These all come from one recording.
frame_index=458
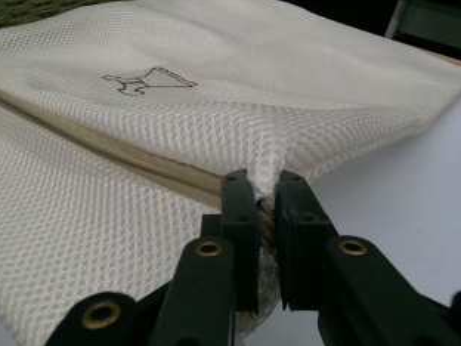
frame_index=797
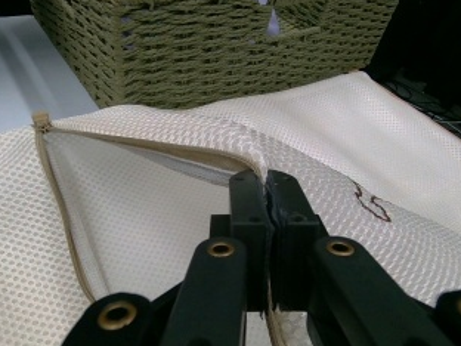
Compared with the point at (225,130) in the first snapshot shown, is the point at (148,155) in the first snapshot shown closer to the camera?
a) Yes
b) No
b

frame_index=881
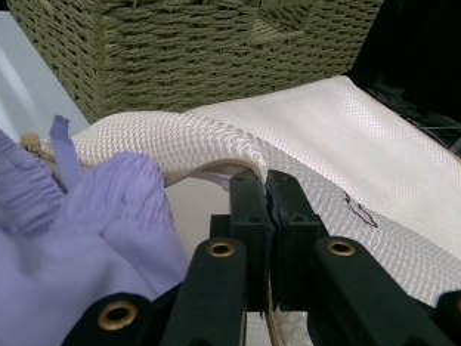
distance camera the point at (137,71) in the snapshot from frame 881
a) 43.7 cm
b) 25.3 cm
b

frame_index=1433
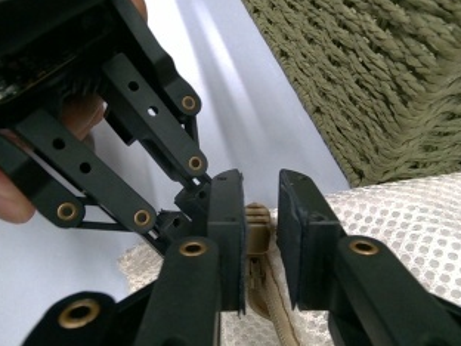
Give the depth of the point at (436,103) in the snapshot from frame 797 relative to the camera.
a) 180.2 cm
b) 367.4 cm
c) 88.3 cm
a

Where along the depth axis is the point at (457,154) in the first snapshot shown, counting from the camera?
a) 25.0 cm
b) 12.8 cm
a

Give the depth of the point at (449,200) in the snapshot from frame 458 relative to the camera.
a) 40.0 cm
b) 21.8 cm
b

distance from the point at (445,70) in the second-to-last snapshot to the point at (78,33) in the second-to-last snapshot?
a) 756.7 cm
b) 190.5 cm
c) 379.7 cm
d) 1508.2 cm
b

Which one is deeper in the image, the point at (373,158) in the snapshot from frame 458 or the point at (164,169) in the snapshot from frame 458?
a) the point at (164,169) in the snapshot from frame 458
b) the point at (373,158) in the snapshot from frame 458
b

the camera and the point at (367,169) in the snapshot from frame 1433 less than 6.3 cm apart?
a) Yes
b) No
b

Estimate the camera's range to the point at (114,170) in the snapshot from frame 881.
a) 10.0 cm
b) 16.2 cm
b

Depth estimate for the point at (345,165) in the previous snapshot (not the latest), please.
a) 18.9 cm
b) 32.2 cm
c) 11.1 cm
b

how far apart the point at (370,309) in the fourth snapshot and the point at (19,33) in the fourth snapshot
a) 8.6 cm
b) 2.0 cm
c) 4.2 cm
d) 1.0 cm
a

